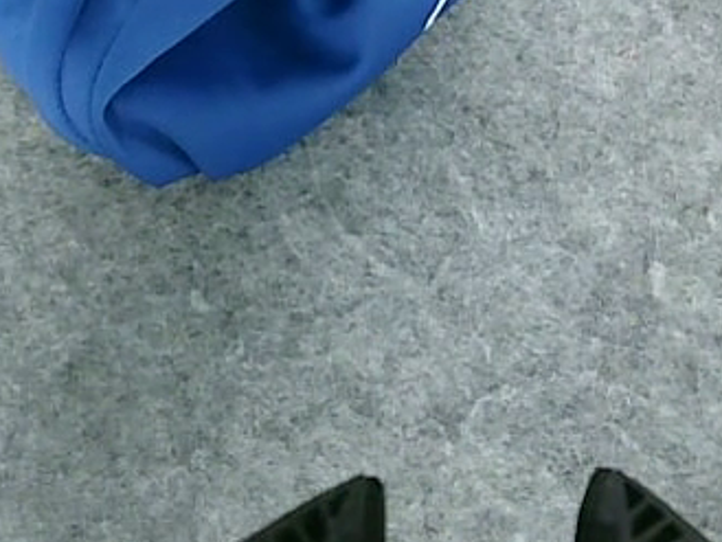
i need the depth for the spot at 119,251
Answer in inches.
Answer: 10.2 inches
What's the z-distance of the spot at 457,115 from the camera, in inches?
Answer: 10.5 inches
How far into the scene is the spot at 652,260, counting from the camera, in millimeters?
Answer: 259 millimeters
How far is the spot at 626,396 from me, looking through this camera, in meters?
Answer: 0.251 meters
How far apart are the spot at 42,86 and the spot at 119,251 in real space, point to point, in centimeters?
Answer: 4.6 centimeters
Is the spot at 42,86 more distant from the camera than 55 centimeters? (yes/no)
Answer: no
